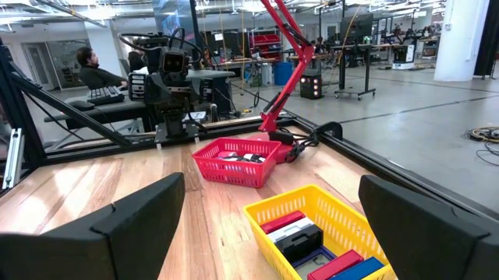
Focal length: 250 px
1. Must the end effector translate rightward to align with the yellow basket at (344, 225)? Write 1 for yes and 0 for no.
1
2. How far forward until the jaws are level with the yellow basket at (344, 225) (cm)? Number only.
16
